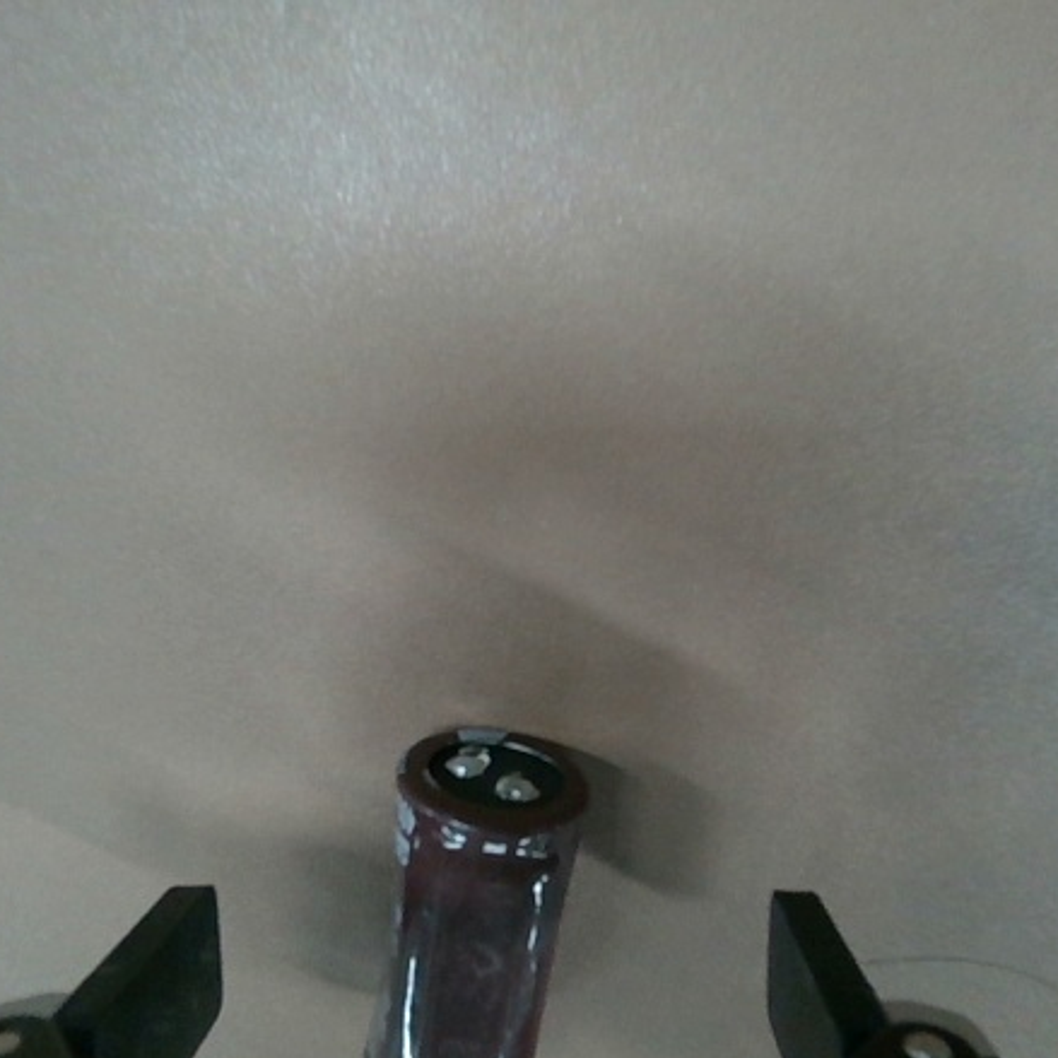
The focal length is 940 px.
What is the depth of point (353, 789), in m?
0.165
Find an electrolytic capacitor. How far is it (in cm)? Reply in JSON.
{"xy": [492, 801], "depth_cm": 14.0}
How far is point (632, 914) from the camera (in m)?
0.168
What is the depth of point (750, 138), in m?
0.130
